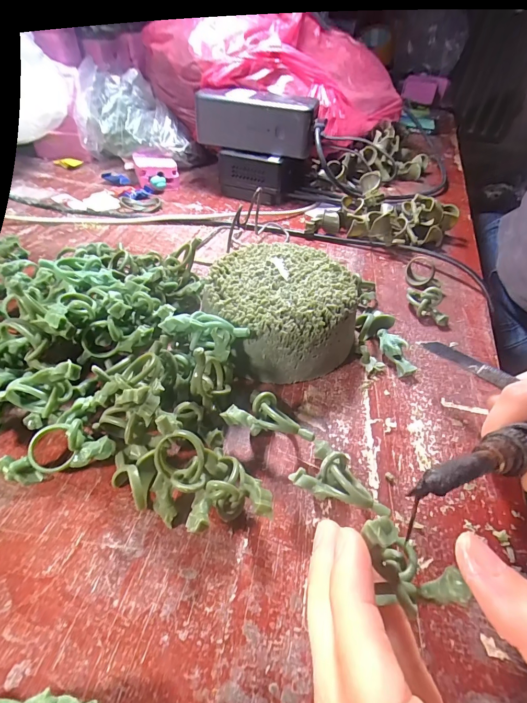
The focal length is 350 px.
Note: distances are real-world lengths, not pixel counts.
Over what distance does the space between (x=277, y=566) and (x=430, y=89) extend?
3.376ft

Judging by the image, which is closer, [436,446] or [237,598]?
[237,598]

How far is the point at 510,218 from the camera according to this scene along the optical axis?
0.566 meters

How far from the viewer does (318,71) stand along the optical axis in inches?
15.81

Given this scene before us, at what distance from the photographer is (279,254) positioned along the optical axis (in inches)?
9.93

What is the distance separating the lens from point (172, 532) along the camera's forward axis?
0.163 m

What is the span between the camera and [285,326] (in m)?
0.209

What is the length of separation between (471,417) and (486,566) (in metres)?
0.132

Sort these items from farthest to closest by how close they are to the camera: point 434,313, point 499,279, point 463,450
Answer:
point 499,279 > point 434,313 > point 463,450

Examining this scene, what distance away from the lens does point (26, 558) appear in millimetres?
152

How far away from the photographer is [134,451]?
0.595 feet

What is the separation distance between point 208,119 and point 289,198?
12.1 cm

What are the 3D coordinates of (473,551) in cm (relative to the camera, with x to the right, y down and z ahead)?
(6.4, 6.1, 10.8)

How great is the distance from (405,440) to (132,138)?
0.455m

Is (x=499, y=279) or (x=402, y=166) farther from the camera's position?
(x=499, y=279)

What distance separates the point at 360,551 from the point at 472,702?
8.3cm

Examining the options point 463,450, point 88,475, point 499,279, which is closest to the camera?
point 88,475

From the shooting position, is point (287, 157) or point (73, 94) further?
point (73, 94)

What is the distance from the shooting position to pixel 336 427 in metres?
0.210

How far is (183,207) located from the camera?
0.401 meters

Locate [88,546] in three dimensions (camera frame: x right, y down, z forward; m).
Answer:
(-0.078, 0.087, 0.157)

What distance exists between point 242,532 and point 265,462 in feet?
0.123

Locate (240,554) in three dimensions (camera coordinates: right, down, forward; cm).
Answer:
(-1.0, 9.1, 15.8)
